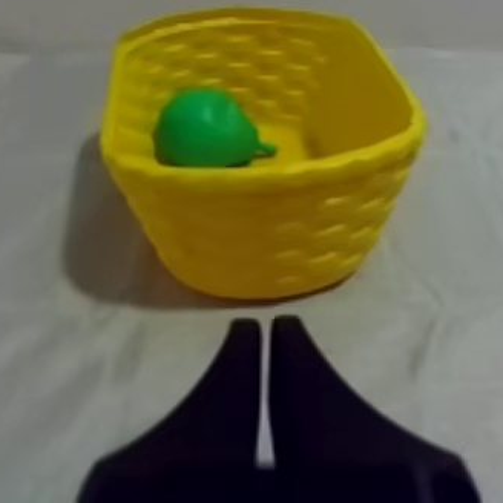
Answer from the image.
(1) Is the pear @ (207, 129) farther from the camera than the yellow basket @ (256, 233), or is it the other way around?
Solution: the pear
